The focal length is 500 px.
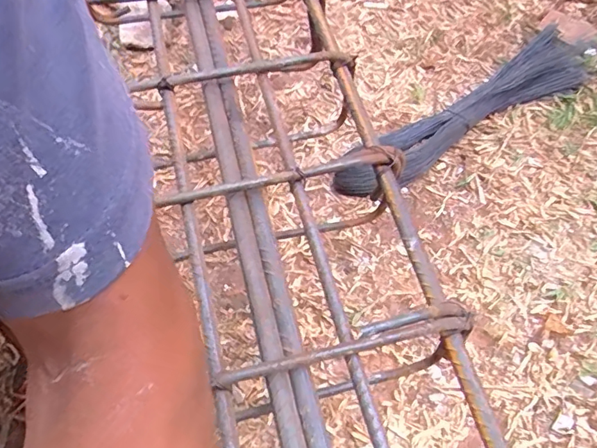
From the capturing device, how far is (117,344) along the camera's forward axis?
0.563ft

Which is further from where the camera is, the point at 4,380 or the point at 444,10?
the point at 444,10

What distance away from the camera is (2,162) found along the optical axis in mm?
137

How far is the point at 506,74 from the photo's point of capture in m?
0.72

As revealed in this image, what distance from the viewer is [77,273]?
0.16 meters

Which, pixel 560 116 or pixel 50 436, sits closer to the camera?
pixel 50 436

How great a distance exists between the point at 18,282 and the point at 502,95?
2.255ft

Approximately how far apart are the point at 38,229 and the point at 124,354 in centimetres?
5.1

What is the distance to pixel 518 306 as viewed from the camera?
1.815ft

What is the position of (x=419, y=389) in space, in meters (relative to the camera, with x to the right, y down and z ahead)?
(0.126, 0.171, 0.513)

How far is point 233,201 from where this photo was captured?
37.1 centimetres

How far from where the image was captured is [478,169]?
64.6 centimetres

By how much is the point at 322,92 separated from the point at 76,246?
61.7cm

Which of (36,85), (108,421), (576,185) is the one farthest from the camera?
(576,185)

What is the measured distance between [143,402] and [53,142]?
8.9 cm

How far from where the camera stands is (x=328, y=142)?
27.36 inches

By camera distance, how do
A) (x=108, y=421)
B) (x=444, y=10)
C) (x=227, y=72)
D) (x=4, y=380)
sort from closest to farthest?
(x=108, y=421) → (x=227, y=72) → (x=4, y=380) → (x=444, y=10)

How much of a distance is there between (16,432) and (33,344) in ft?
1.28

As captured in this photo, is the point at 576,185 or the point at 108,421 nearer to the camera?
the point at 108,421

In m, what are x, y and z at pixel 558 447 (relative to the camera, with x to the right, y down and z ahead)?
(0.253, 0.217, 0.476)

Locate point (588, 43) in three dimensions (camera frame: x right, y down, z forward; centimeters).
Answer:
(43.0, -26.7, 72.3)

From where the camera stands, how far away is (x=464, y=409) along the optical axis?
0.49 meters
